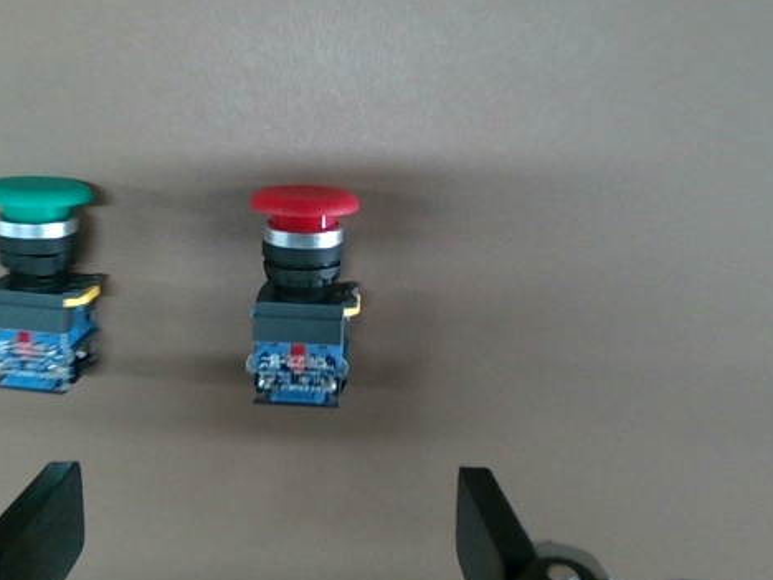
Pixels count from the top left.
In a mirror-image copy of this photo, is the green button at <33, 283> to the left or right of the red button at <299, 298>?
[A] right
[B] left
[A]
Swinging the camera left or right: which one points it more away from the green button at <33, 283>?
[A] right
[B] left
[A]
